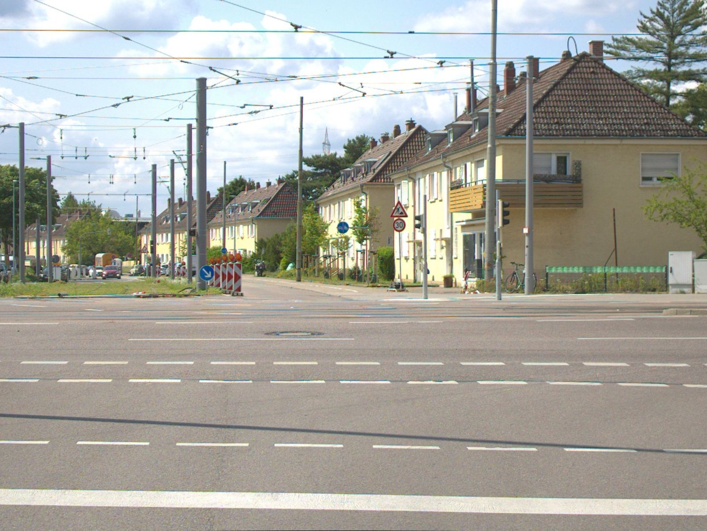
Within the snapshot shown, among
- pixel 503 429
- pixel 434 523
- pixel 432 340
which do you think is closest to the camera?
pixel 434 523

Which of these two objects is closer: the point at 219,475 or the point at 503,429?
the point at 219,475

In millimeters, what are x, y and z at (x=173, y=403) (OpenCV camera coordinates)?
(-1592, 1213, 13356)

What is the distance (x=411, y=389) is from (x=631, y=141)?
5024 centimetres

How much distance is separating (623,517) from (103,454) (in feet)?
12.4

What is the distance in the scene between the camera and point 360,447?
36.2ft

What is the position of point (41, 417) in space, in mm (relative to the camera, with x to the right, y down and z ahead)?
(-2569, 1238, 12423)

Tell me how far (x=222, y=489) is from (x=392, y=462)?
1648 millimetres

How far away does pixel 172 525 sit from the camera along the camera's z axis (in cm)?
803

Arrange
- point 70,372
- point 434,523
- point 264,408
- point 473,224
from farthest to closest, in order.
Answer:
point 473,224 → point 70,372 → point 264,408 → point 434,523

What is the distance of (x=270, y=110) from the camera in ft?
146

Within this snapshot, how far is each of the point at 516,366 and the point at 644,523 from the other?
8.56 m

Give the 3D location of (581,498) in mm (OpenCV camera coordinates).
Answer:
(1392, 1416, 9286)

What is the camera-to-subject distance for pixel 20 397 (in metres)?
13.8

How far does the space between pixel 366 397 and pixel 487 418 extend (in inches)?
60.7

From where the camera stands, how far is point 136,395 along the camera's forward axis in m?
14.0

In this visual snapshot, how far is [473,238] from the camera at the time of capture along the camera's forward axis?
7164cm

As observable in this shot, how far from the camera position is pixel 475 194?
65.8 m

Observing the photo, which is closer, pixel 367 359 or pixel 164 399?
pixel 164 399

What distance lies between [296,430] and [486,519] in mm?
3691

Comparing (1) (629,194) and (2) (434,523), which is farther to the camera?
(1) (629,194)

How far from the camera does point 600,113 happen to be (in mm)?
64267

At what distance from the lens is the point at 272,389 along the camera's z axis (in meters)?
14.6
